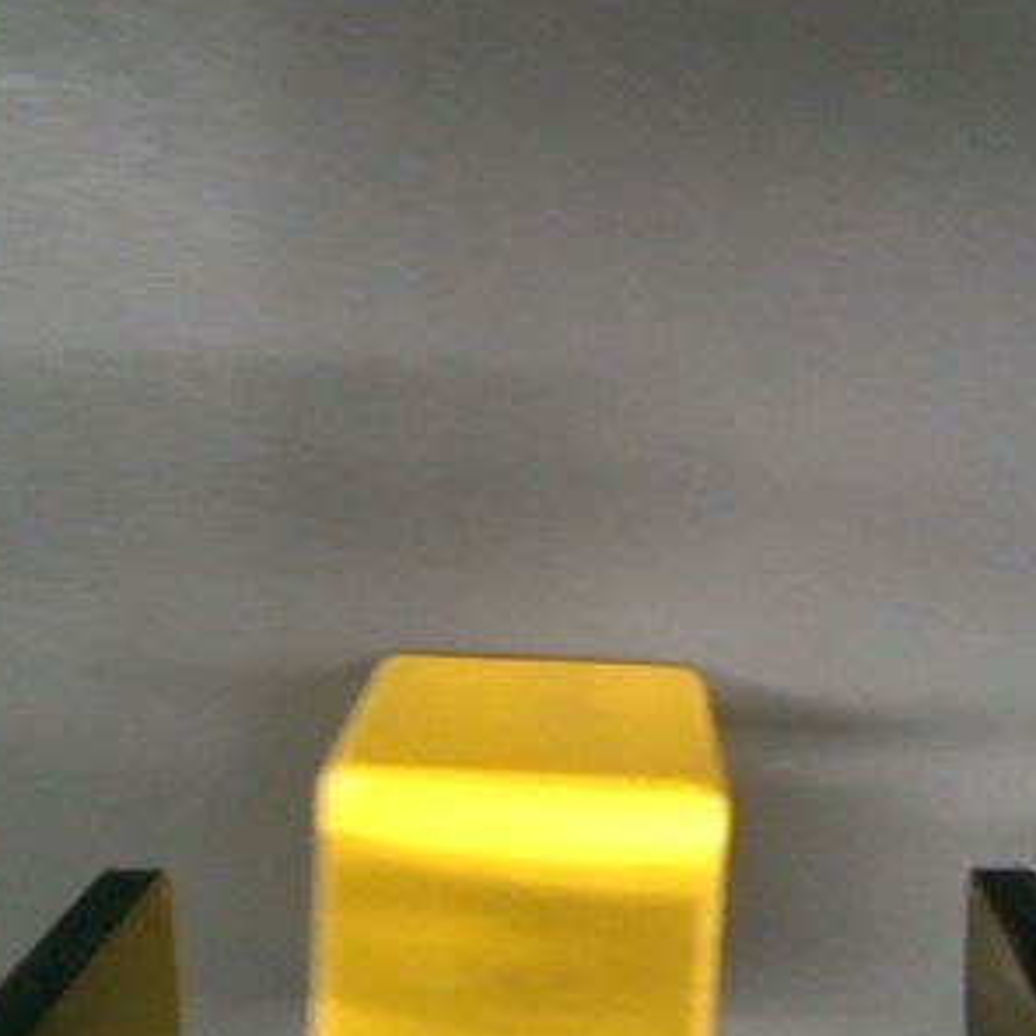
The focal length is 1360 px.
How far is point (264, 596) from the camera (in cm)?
20.8
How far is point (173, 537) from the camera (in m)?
0.207
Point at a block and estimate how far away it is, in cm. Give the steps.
Location: (516, 897)
Opposite edges: (313, 892), (722, 907)
Size in the image = sqrt((722 - 313)^2 + (907 - 892)^2) = 409 px
Physical size: about 5.0 cm
Distance = focal length * physical size / size in the image = 1360 * 5.0 / 409 = 16.6 cm
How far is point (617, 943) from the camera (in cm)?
16.4
